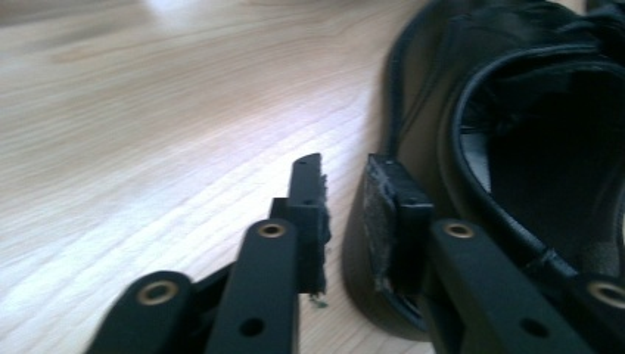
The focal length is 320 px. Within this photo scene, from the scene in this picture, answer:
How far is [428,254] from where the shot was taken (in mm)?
77

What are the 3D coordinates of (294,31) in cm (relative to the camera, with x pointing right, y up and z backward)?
(-1.2, 10.0, -22.0)

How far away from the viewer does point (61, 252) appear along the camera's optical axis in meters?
0.139

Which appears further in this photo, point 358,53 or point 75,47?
point 358,53

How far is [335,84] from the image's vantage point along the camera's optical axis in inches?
8.39

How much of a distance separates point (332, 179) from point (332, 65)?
83 mm

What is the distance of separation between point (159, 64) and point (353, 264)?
157 millimetres

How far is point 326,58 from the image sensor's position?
21.9 centimetres

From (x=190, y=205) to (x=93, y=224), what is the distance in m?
0.043

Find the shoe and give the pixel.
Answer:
(518, 168)

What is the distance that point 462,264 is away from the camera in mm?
62

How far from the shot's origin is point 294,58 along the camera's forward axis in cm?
21.1

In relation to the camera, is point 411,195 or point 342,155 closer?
point 411,195

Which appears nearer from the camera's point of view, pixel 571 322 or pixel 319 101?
pixel 571 322

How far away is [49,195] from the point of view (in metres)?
0.145

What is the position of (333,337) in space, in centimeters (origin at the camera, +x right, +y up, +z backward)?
(1.1, -7.9, -15.7)

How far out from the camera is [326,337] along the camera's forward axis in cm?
15.6

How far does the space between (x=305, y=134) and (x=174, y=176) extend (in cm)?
7.7
